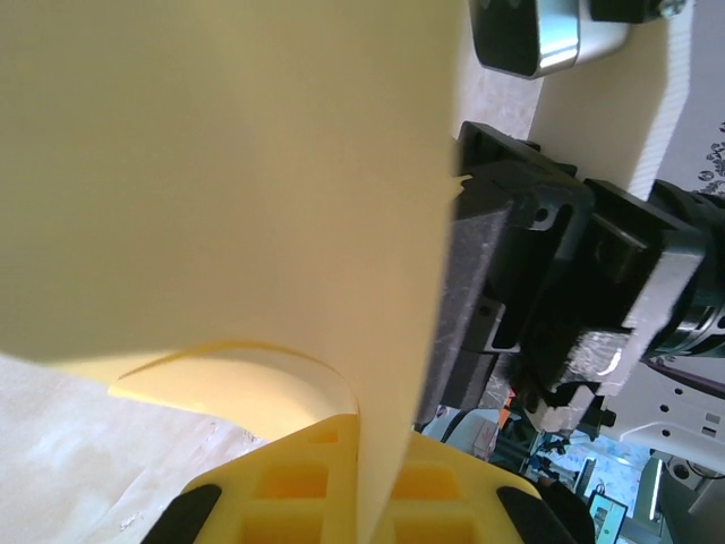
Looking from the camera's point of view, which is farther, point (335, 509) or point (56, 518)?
point (56, 518)

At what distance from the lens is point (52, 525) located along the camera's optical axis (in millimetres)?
135

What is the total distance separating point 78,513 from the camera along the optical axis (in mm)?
142

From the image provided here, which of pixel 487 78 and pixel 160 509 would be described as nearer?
pixel 160 509

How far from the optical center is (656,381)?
33.5cm

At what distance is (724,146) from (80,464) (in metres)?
0.668

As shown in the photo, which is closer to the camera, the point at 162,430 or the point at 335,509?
the point at 335,509

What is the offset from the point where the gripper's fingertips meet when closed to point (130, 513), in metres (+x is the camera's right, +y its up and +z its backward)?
(-0.083, -0.053, -0.067)

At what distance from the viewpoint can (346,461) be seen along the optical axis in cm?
7.0

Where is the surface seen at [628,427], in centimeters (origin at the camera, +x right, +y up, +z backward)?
(20.9, -11.6, -33.7)

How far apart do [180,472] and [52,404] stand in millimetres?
69

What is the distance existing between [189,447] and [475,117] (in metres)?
0.282

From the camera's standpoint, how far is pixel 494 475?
0.066 metres

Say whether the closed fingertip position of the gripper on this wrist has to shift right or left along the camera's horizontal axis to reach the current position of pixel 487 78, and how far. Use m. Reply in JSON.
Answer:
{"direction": "right", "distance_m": 0.095}

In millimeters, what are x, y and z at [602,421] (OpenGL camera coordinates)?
(193, -113, -345)

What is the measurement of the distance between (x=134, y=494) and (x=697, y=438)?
36.7cm

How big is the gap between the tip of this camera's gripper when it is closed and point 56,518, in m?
0.109

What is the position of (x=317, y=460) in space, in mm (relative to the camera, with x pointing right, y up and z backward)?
(-6, -30, -71)

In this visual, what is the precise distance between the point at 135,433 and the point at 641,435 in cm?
35.1

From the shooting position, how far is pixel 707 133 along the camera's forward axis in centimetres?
51.2

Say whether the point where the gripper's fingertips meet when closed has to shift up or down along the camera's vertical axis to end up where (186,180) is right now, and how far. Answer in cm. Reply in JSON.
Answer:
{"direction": "up", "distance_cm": 6.3}

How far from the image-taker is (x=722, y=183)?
531mm

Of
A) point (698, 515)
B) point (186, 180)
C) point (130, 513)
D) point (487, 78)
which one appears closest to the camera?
point (186, 180)

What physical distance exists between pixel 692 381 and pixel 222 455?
1.099 feet

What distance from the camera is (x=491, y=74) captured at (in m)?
0.325

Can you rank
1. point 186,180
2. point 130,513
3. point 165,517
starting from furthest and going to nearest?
point 130,513 > point 186,180 > point 165,517

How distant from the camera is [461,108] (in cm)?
29.9
